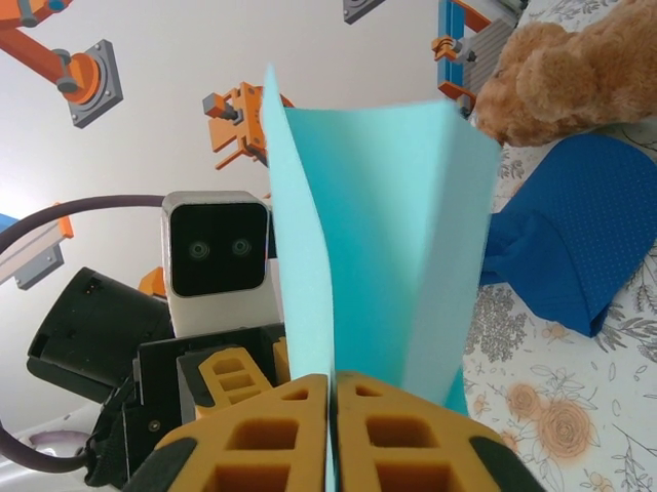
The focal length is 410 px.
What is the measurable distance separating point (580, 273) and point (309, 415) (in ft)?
1.031

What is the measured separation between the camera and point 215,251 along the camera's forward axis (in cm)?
17.6

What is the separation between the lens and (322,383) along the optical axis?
0.083 m

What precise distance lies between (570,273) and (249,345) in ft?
0.864

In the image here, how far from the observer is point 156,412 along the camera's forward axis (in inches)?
6.47

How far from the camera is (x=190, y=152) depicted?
60.5 cm

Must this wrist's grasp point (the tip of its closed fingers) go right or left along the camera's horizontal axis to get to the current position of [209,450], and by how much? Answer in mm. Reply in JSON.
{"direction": "left", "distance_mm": 19}

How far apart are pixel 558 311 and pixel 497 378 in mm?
102

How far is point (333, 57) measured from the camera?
614mm

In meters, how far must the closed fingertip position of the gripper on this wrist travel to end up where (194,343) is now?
0.097

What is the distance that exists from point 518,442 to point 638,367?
114 millimetres

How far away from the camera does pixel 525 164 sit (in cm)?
45.6

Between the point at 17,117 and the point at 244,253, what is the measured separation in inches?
21.96

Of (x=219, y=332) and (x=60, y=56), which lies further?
(x=60, y=56)

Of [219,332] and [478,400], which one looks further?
[478,400]

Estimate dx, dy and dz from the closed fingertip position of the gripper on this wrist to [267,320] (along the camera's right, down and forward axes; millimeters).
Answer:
(-31, 2, 102)

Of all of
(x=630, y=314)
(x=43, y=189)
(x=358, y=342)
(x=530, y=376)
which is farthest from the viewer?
(x=43, y=189)

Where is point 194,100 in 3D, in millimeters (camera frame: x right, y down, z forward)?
(-196, -210, 587)

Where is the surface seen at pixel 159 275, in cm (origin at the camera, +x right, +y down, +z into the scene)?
(-26.2, 4.6, 62.3)

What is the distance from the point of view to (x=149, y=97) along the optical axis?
0.572 meters

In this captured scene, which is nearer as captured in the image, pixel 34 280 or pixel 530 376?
pixel 530 376

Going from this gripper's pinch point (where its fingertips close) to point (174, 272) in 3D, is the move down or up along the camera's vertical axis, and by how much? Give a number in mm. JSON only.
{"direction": "up", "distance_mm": 23}

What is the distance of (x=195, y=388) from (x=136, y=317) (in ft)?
0.391

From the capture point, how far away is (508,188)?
1.529 ft

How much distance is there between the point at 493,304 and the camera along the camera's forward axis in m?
0.420

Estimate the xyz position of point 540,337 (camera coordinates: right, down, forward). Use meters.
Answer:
(0.186, 0.082, 0.355)

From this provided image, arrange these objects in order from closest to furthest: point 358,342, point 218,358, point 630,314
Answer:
point 358,342, point 218,358, point 630,314
